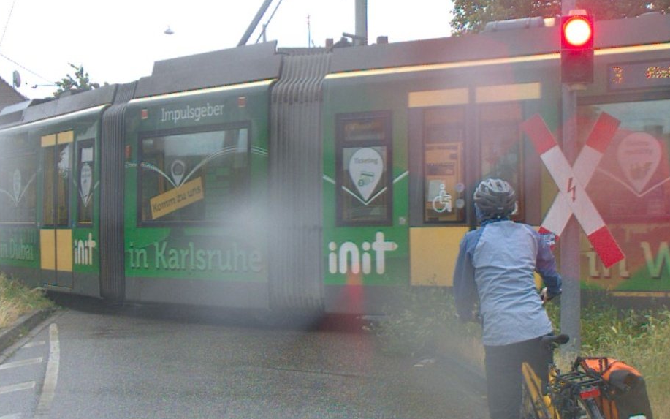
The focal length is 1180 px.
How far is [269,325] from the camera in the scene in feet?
49.2

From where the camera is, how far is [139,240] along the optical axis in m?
16.4

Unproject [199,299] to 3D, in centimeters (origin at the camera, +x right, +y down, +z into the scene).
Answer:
(-180, 113, 1545)

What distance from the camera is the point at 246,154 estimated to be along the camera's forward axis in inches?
581

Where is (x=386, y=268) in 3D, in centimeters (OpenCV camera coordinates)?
(58, 65, 1368)

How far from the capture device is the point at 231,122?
1480cm

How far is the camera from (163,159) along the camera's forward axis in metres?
15.9

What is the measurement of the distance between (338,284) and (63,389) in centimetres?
565

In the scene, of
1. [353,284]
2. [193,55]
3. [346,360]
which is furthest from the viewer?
[193,55]

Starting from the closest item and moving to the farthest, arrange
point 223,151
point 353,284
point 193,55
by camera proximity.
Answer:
point 353,284, point 223,151, point 193,55

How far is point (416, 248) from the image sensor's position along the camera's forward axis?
13.5 m

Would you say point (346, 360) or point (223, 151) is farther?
point (223, 151)

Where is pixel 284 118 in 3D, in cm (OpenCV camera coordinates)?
(-62, -107, 1447)

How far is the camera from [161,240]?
15.9 meters

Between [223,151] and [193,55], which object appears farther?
[193,55]

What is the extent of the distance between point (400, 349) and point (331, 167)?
2.75m

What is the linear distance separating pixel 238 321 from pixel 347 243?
8.25ft

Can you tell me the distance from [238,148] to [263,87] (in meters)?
0.83

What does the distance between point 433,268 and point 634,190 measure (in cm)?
235

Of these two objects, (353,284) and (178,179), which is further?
(178,179)

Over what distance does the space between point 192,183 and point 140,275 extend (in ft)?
5.34

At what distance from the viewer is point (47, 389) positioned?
8735 millimetres

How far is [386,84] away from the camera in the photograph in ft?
45.0
